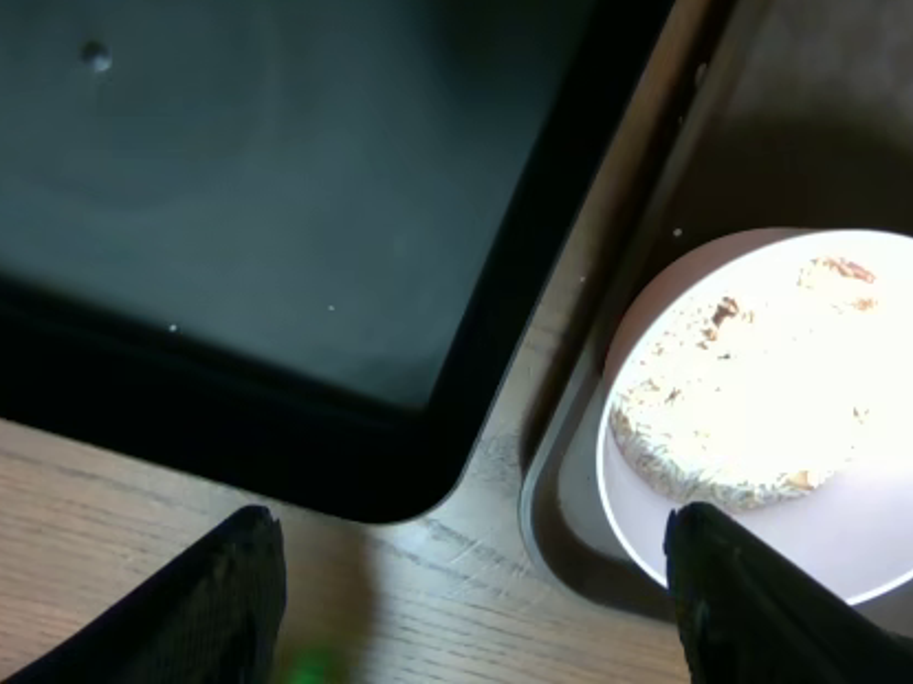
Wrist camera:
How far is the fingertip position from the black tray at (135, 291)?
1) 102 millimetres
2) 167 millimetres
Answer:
2)
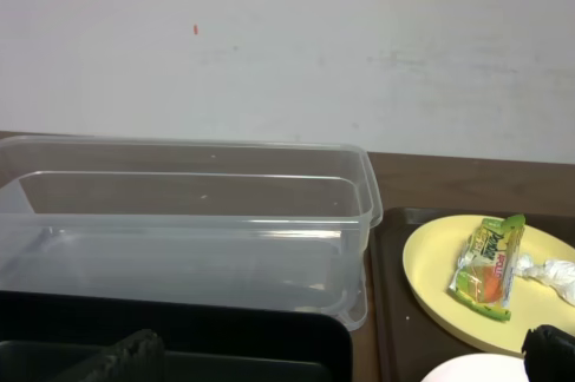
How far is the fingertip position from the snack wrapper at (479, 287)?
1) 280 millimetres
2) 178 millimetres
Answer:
1)
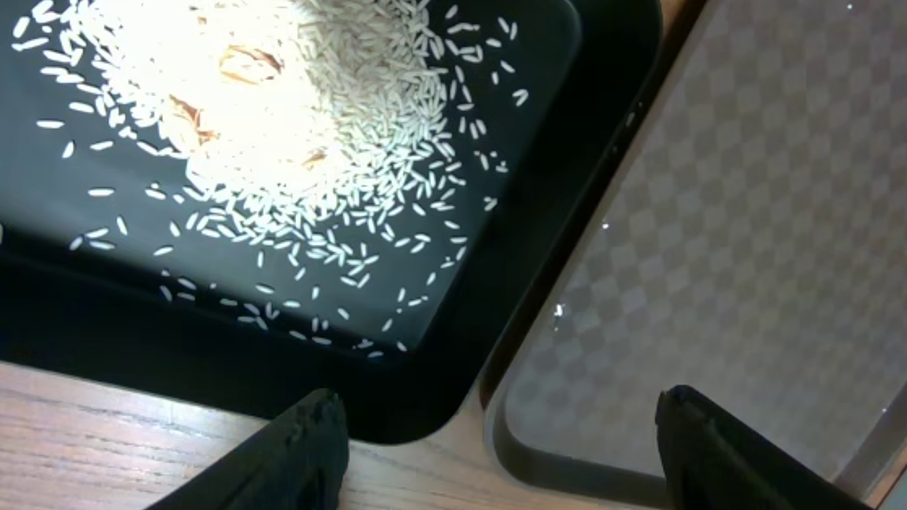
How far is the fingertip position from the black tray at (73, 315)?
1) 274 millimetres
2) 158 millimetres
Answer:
2)
